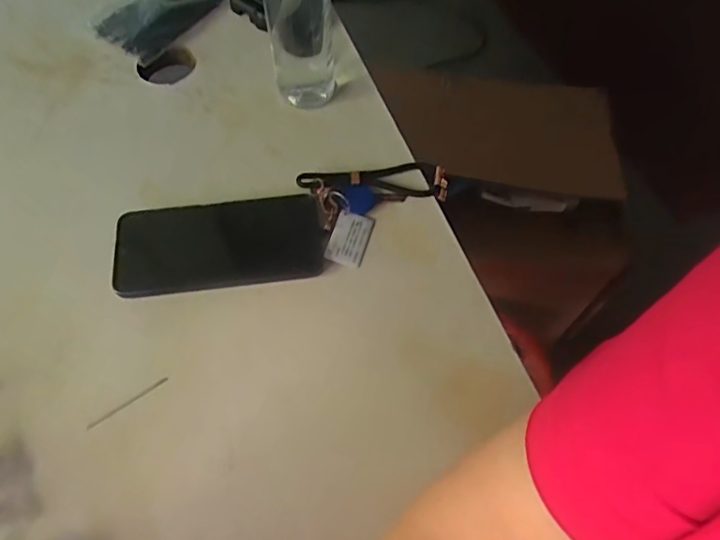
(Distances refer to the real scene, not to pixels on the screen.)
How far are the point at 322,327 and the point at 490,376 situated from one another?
0.13m

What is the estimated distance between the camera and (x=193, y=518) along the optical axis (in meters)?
0.35

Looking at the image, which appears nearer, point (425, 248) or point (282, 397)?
point (282, 397)

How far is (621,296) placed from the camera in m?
0.94

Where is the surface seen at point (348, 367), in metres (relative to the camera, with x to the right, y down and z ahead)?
(-0.009, 0.073, 0.391)

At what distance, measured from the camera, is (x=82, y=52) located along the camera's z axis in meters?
0.54

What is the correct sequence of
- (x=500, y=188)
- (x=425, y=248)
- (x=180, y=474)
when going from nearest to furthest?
(x=180, y=474), (x=425, y=248), (x=500, y=188)

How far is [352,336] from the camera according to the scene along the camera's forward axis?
1.324 ft

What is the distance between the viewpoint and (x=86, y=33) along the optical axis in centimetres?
55.1

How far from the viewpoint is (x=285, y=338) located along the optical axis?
39.6cm

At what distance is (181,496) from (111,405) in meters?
0.08

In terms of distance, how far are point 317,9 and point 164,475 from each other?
0.37 meters

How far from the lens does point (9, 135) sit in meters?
0.50

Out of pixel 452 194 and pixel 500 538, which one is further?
pixel 452 194

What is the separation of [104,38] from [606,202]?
779 millimetres

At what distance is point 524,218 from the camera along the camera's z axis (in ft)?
3.10

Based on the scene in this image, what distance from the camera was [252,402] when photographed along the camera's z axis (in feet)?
1.24

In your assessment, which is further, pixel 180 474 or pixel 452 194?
pixel 452 194

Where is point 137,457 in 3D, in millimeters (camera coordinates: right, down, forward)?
(-154, 130, 363)

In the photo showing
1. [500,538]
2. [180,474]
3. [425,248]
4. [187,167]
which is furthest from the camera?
[187,167]

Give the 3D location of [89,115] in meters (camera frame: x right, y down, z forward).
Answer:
(-0.261, -0.149, 0.509)

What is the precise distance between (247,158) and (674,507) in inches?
16.29

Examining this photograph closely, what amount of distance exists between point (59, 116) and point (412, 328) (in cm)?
39.6
